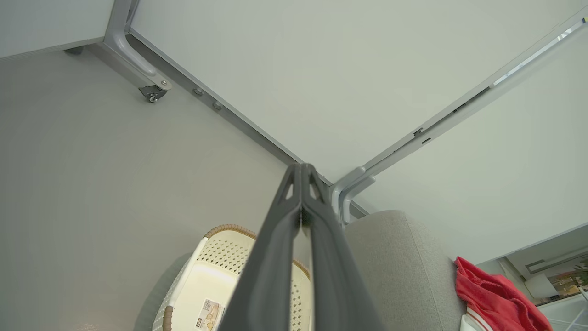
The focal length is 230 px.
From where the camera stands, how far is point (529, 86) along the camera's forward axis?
0.671 m

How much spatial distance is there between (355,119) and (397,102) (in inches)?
5.75

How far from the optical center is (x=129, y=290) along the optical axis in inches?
15.78

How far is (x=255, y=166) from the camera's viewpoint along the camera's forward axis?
0.828 meters

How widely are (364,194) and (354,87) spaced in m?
0.489

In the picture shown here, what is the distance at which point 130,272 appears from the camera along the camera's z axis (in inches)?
16.45

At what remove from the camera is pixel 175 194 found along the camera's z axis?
0.567 m

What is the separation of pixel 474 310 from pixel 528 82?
2.269ft

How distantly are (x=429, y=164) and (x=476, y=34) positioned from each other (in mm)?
459

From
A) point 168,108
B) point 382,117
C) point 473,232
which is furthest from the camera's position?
point 473,232

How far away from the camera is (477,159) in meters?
0.842

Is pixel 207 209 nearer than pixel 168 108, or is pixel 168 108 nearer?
pixel 207 209

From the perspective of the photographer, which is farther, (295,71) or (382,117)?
(382,117)

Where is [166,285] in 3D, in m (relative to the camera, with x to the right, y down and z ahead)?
(-0.260, 0.258, 0.445)

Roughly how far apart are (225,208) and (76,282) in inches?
13.40

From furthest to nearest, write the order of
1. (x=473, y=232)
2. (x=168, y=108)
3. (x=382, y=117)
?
(x=473, y=232), (x=382, y=117), (x=168, y=108)

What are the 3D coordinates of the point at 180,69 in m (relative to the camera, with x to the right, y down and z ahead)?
(-0.386, -0.299, 0.750)

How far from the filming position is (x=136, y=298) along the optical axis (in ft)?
1.318

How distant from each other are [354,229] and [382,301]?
0.243 meters

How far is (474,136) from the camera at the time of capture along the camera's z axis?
79.0 cm

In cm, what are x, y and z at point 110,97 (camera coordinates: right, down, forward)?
(-50.1, -16.6, 59.5)

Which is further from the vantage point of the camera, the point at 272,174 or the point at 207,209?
the point at 272,174

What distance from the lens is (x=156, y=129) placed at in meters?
0.635
